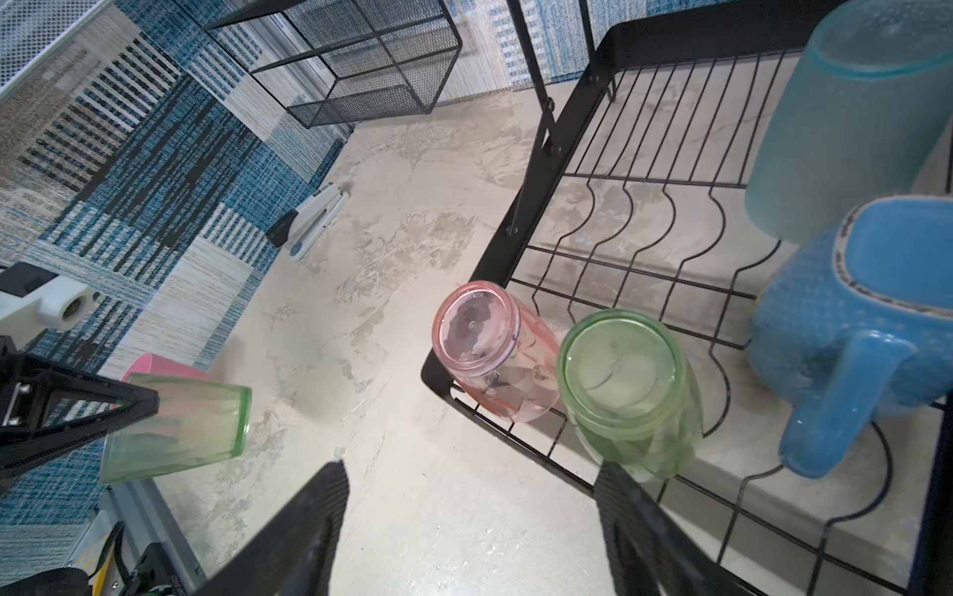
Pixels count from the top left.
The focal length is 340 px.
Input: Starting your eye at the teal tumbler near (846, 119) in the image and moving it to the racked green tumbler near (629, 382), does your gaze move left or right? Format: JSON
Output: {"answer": "left"}
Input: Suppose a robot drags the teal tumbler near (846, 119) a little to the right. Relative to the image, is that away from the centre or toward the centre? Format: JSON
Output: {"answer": "away from the centre"}
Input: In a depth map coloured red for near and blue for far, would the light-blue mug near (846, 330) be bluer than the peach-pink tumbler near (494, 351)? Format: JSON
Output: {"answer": "no"}
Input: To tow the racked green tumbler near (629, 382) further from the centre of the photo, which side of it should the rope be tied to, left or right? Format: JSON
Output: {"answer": "right"}
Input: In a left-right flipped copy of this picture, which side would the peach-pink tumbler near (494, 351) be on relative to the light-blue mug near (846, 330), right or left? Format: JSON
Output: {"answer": "right"}
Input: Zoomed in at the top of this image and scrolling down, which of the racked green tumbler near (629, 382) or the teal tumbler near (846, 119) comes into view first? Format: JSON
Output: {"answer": "the teal tumbler"}
